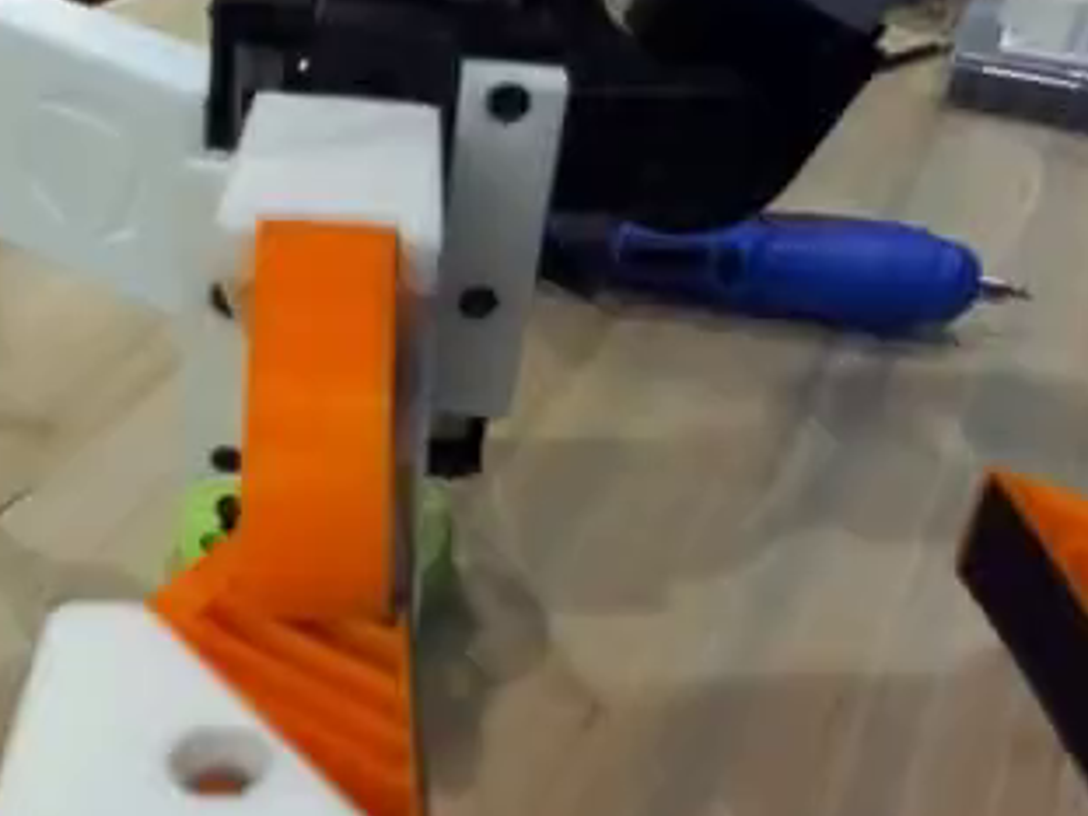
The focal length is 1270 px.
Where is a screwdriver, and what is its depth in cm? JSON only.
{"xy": [781, 257], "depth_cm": 54.7}
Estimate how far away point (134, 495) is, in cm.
45.4
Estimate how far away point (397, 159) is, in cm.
19.5
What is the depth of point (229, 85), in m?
0.234
